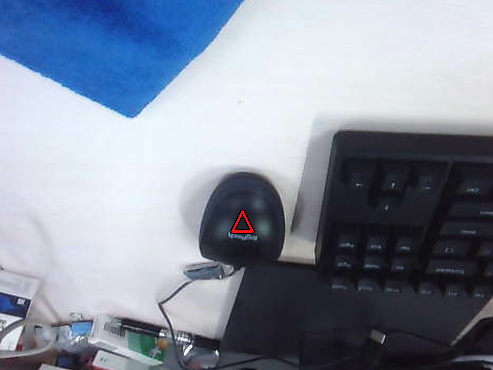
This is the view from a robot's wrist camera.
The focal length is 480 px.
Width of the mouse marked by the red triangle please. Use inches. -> 2.3in
